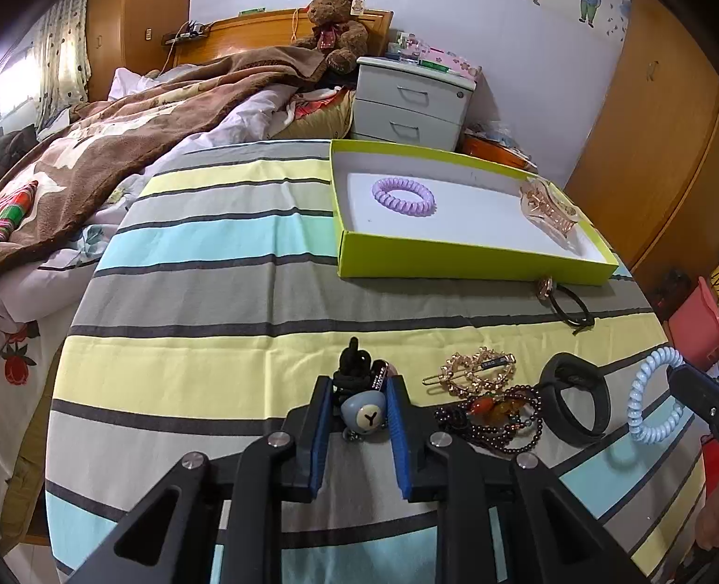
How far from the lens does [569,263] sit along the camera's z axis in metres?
0.183

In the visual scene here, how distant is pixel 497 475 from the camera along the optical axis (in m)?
0.061

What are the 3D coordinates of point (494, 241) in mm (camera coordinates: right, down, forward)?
(116, -45, 225)

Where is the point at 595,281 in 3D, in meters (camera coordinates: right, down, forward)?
(0.233, -0.014, 0.214)

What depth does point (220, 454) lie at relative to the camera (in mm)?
100

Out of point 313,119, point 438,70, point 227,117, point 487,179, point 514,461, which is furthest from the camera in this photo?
point 438,70

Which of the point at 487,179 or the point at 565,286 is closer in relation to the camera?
the point at 565,286

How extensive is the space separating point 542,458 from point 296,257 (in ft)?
0.632

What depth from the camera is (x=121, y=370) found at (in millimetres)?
113

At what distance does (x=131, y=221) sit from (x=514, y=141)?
1.468 metres

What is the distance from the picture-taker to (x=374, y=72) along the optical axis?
0.767 metres

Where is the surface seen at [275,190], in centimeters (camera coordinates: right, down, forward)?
(-7.2, -8.8, 23.0)

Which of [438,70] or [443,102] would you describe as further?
[438,70]

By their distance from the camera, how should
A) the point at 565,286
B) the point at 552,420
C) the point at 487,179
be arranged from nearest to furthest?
the point at 552,420 < the point at 565,286 < the point at 487,179

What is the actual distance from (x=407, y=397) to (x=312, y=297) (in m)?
0.085

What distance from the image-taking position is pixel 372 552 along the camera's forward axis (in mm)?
82

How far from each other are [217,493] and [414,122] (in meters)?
1.062

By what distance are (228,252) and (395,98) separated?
3.056 feet

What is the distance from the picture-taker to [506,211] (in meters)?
0.268

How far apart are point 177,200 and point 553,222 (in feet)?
1.206

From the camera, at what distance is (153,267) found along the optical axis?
160 millimetres

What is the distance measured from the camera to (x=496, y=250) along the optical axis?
0.542 ft

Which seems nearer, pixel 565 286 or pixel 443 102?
pixel 565 286
